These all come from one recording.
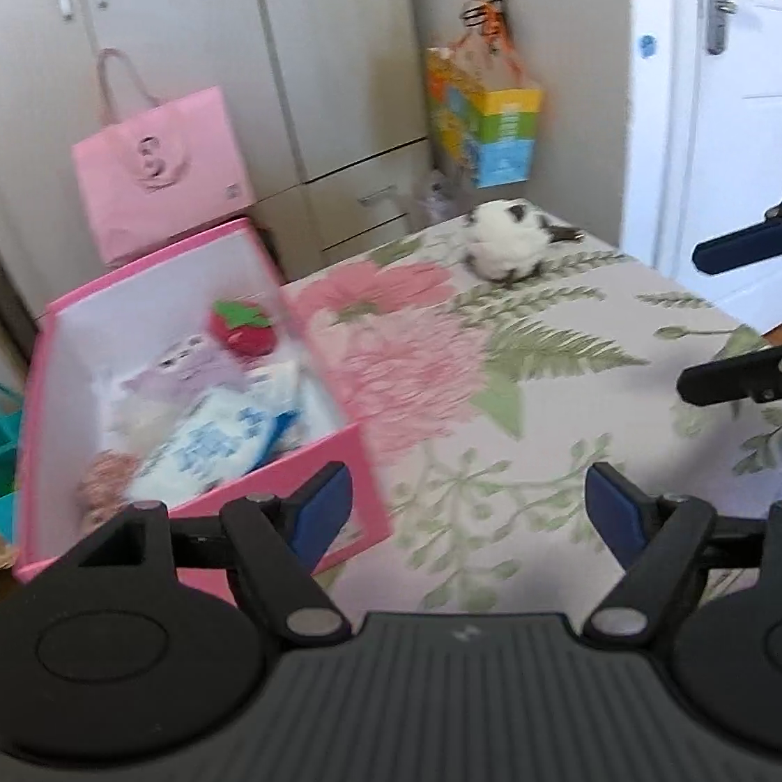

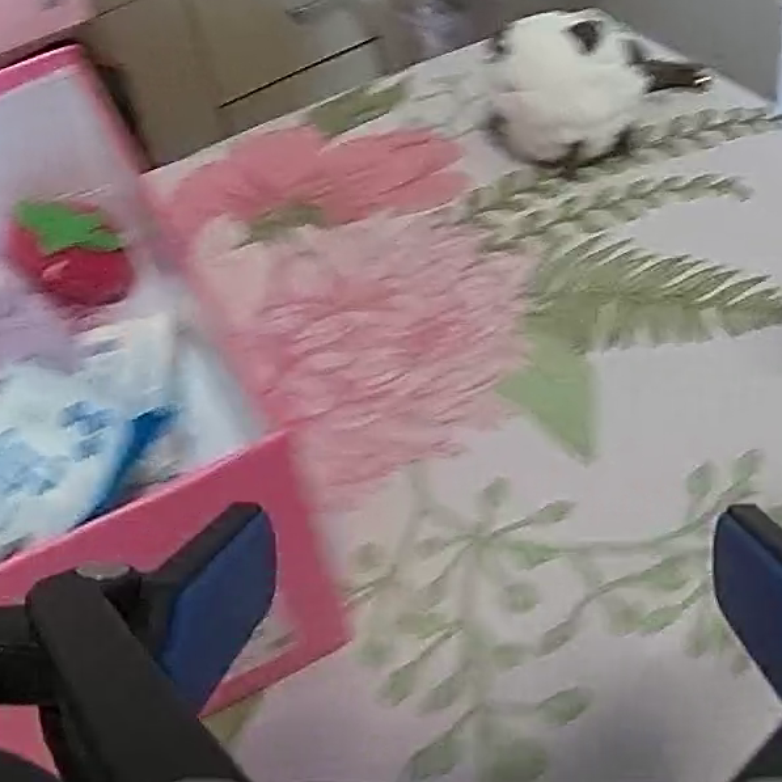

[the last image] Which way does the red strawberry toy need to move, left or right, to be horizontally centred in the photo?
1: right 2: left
1: right
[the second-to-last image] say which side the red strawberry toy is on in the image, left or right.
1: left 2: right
1: left
